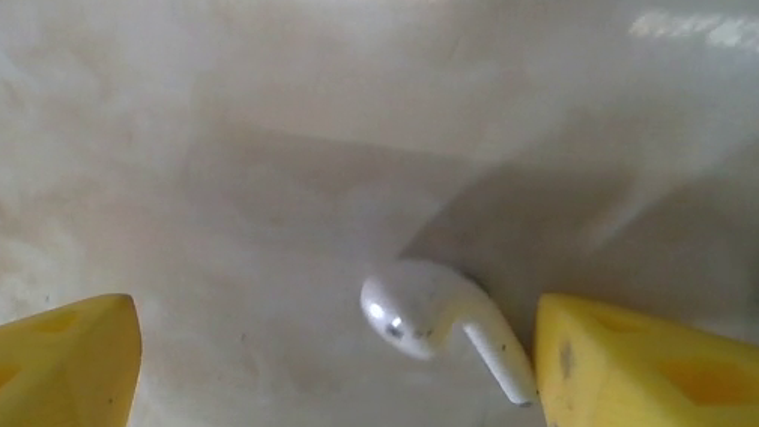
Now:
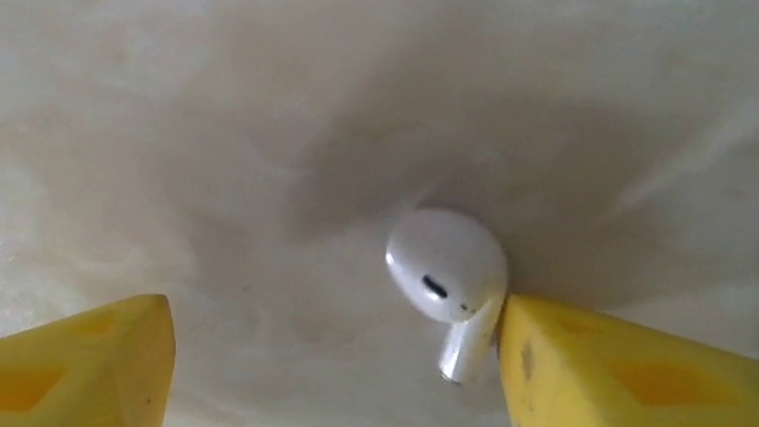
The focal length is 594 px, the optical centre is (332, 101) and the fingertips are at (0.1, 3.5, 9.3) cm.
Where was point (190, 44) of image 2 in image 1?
[182, 125]
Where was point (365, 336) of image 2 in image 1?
[351, 383]
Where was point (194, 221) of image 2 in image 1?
[197, 276]
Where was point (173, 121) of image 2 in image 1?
[173, 188]
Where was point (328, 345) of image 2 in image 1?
[320, 393]
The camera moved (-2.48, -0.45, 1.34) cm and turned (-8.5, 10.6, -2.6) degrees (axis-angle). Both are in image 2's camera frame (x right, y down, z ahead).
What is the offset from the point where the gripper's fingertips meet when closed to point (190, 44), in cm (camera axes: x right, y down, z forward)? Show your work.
Same point in image 1: (182, 125)
Lens distortion: small
Without the rotation = (182, 125) rotated by (8.5, -10.6, 2.6) degrees = (57, 25)
Shift in x = 57 - 190 = -133 px
Pixels from centre = 57 - 332 = -275 px
Depth = (focal length * move right - pixels from centre * move ahead) / shift = (594 * (-2.48) - (-275) * 1.34) / (-133) = (-1473.12 - (-368.5)) / (-133) = -1104.62 / (-133) = 8.3 cm
Right of the camera = (x - centre x) * depth / focal length = (190 - 332) * 8.3 / 594 = -2.0 cm
Down from the camera = (y - centre y) * depth / focal length = (44 - 101) * 8.3 / 594 = -0.8 cm
Offset = (right, down, depth) - fingertips = (-2.0, -0.8, 8.3) - (0.1, 3.5, 9.3) = (-2.1, -4.3, -1.0) cm
Between the fingers? no
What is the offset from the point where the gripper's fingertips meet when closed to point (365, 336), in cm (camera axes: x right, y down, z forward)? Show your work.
Same point in image 1: (351, 383)
Lens distortion: small
Without the rotation = (351, 383) rotated by (8.5, -10.6, 2.6) degrees = (232, 282)
Shift in x = 232 - 365 = -133 px
Pixels from centre = 232 - 332 = -100 px
Depth = (focal length * move right - pixels from centre * move ahead) / shift = (594 * (-2.48) - (-100) * 1.34) / (-133) = (-1473.12 - (-134)) / (-133) = -1339.12 / (-133) = 10.1 cm
Right of the camera = (x - centre x) * depth / focal length = (365 - 332) * 10.1 / 594 = 0.6 cm
Down from the camera = (y - centre y) * depth / focal length = (336 - 101) * 10.1 / 594 = 4.0 cm
Offset = (right, down, depth) - fingertips = (0.6, 4.0, 10.1) - (0.1, 3.5, 9.3) = (0.5, 0.5, 0.8) cm
Between the fingers? yes
